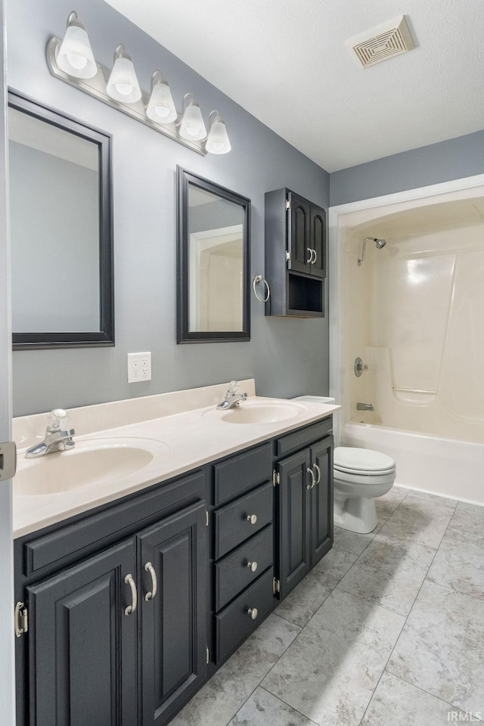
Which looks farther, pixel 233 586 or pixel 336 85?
pixel 336 85

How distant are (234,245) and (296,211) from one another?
0.48m

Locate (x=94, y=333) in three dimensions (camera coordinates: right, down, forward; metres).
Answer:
(-0.56, -0.11, 1.50)

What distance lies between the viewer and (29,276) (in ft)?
4.32

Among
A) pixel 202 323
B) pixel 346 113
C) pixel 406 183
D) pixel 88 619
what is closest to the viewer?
pixel 88 619

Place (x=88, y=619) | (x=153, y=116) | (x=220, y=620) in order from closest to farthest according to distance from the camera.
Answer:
(x=88, y=619)
(x=220, y=620)
(x=153, y=116)

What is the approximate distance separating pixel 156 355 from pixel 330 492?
3.63 ft

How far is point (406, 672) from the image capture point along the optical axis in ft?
4.50

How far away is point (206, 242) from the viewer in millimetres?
1991

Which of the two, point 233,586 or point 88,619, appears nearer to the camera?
point 88,619

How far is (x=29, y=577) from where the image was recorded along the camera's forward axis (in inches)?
31.5

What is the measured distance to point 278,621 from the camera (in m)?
1.63

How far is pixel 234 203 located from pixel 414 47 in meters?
1.07

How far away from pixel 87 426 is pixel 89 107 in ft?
3.89

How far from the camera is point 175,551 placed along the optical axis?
110cm

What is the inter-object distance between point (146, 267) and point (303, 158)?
1.78m

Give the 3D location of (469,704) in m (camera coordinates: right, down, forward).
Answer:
(0.72, 1.08, 1.25)

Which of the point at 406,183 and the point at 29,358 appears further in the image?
the point at 406,183

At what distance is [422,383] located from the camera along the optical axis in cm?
368

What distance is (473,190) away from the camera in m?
2.62

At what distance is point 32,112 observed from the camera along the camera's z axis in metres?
1.29

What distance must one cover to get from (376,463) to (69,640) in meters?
1.86

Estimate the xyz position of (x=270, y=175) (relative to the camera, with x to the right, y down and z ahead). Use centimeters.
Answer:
(18, -118, 250)
